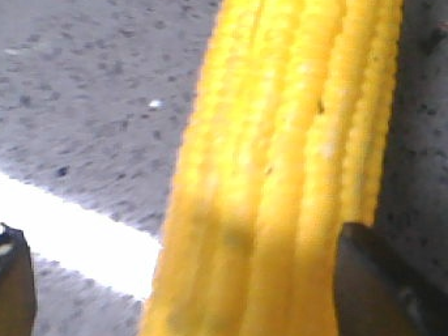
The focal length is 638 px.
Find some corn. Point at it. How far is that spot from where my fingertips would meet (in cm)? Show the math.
Where the fingertips would meet: at (185, 271), depth ≈ 11.7 cm
Corn: at (293, 139), depth ≈ 15.3 cm
Ahead = object depth - fingertip depth = 15.3 - 11.7 = 3.6 cm
Right of the fingertips ≈ 2.6 cm
Down from the fingertips ≈ -2.2 cm
Straight-line distance = √(ahead² + right² + down²) = √(3.6² + 2.6² + (-2.2)²) = 5.0 cm
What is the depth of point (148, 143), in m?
0.205
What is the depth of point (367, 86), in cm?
15.4
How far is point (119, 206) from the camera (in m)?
0.204
